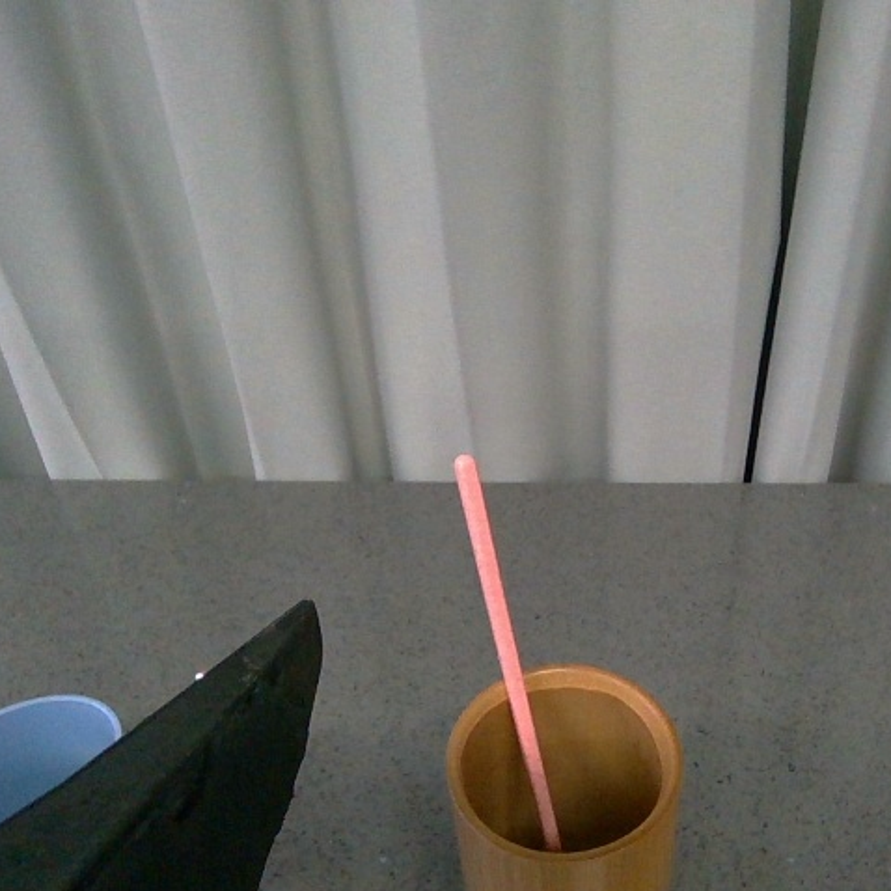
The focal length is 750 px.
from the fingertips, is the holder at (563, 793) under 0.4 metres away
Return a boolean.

True

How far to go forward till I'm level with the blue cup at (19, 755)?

123 millimetres.

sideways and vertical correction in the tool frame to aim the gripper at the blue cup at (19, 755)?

Left 227 millimetres, then down 188 millimetres.

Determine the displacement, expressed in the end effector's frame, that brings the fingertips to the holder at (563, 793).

Left 3 millimetres, then down 208 millimetres, then forward 122 millimetres.

